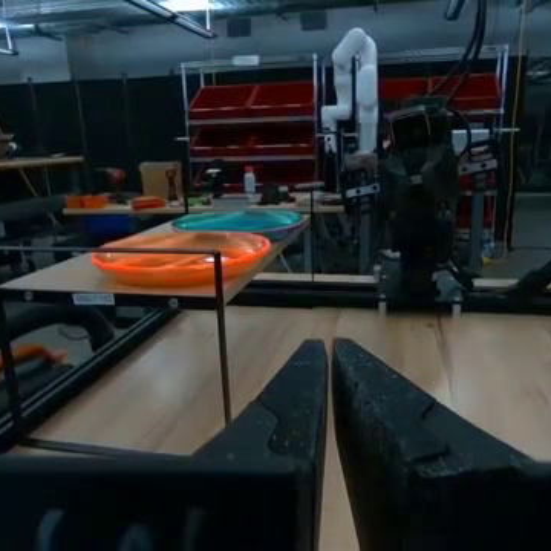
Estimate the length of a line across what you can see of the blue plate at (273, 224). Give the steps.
Physical size ≈ 13.6 cm
Edge pixels: (175, 226), (294, 226)
Size in the image = 294 − 175 = 119 px
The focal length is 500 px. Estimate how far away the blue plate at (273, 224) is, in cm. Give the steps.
Distance = focal length × physical size / size in the image = 500 × 13.6 / 119 = 57.1 cm
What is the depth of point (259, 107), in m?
4.217
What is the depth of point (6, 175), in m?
3.868
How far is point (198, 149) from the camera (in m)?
4.251
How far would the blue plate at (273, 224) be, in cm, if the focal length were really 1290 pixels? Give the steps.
Distance = focal length × physical size / size in the image = 1290 × 13.6 / 119 = 147.4 cm
